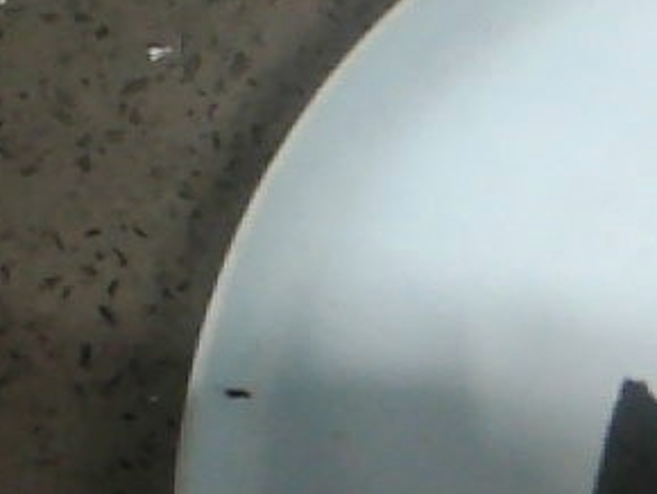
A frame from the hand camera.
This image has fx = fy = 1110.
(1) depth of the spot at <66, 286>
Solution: Depth: 155 mm.
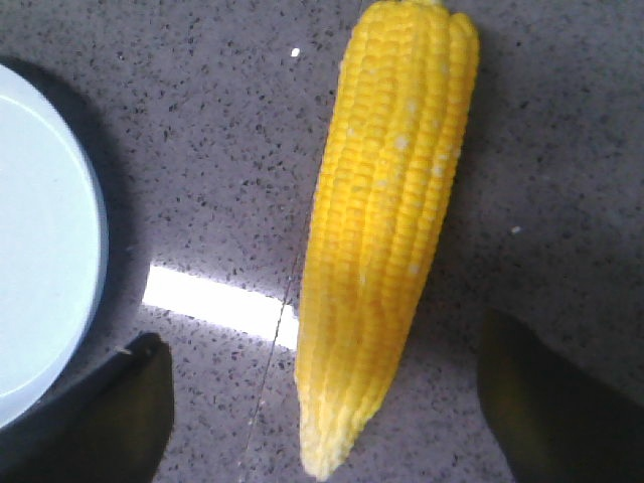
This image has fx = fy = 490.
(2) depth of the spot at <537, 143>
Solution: Depth: 211 mm.
